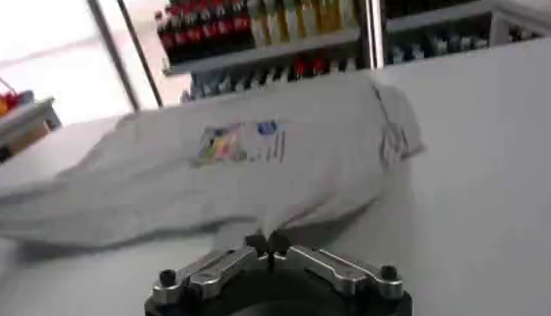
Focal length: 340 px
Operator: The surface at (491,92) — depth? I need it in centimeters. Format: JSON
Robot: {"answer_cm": 58.1}
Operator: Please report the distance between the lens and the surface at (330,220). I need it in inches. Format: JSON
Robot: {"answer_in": 14.9}
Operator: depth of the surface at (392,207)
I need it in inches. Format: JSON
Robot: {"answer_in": 14.7}
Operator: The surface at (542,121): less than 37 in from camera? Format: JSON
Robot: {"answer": true}
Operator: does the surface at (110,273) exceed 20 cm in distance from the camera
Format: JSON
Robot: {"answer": true}
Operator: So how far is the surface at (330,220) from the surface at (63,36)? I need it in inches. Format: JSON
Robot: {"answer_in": 98.8}
